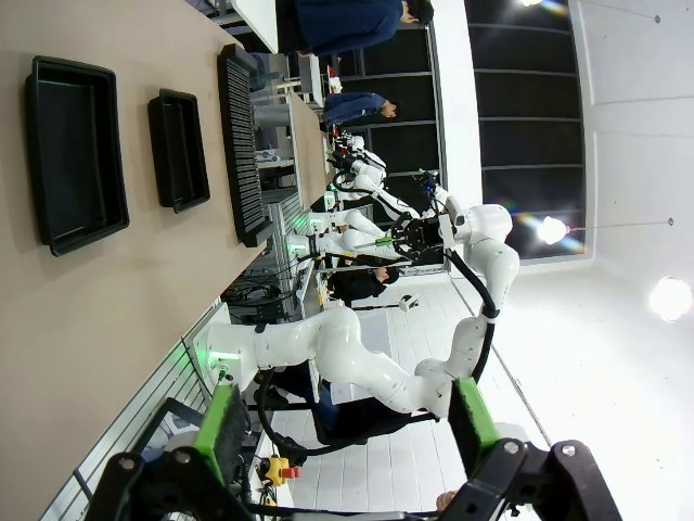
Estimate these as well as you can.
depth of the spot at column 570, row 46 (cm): 473
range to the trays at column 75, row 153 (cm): 34
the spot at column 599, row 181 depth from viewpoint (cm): 502
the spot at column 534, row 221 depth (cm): 565
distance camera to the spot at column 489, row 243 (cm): 91
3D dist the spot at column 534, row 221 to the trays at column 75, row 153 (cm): 624
